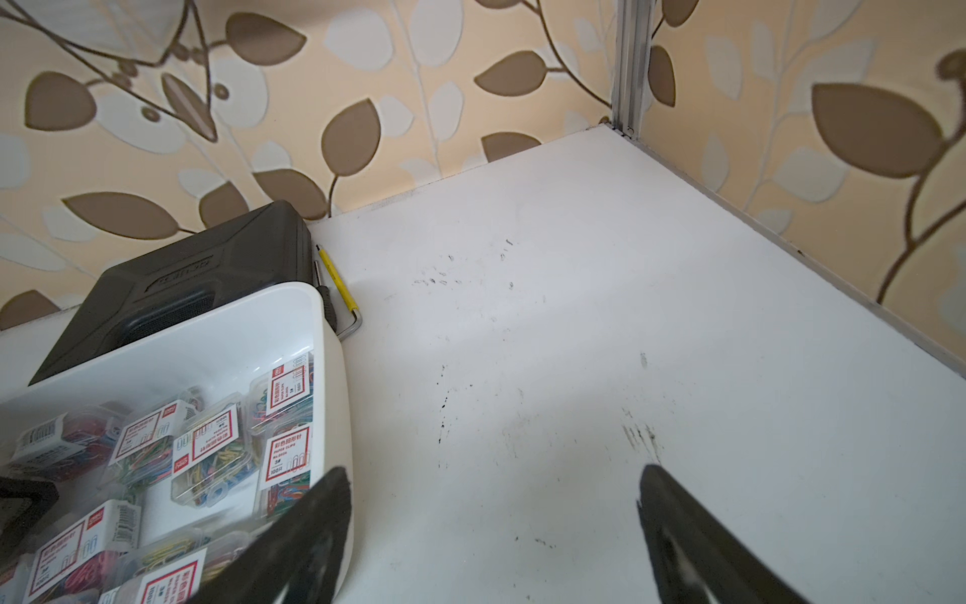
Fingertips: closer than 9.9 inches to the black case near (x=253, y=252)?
nope
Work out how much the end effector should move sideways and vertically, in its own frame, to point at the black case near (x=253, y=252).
left 10.4 inches, then down 1.5 inches
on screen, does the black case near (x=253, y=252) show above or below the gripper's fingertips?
above
